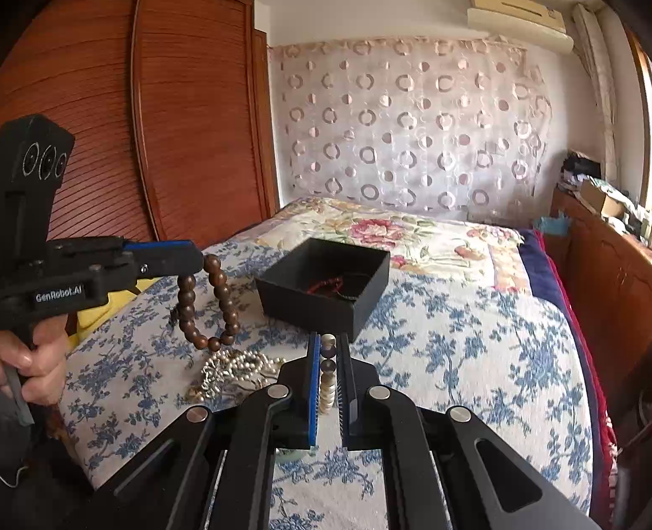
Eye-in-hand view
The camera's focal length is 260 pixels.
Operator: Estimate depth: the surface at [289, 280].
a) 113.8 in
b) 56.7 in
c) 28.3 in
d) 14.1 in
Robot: d
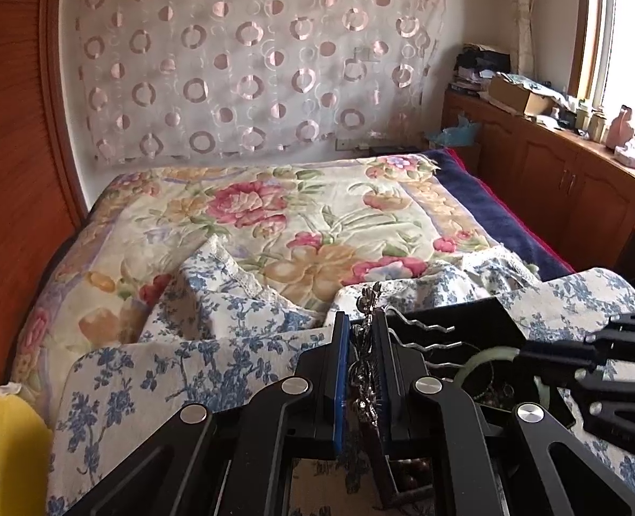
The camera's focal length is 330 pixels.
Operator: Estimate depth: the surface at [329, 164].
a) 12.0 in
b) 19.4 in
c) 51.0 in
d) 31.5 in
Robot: c
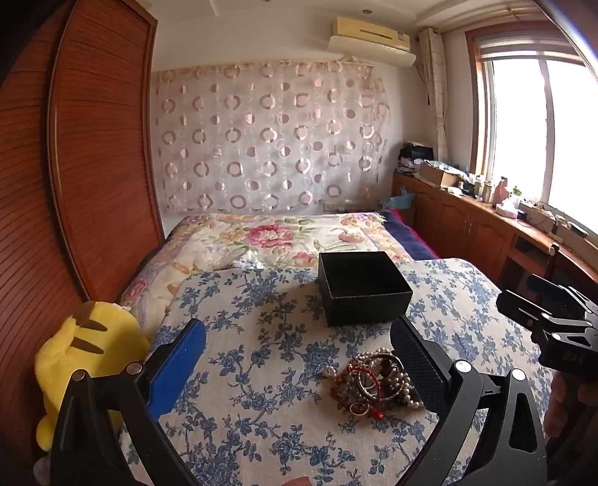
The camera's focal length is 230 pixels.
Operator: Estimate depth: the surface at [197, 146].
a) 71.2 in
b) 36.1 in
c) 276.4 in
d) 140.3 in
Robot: a
